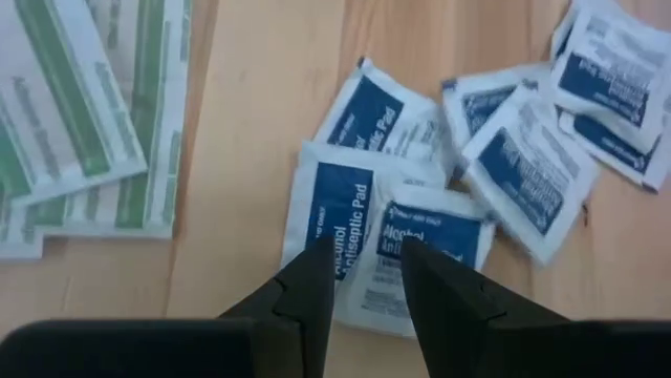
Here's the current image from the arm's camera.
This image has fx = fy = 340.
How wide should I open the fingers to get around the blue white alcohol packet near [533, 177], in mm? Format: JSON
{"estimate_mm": 51}
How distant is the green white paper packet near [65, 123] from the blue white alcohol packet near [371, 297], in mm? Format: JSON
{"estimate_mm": 106}
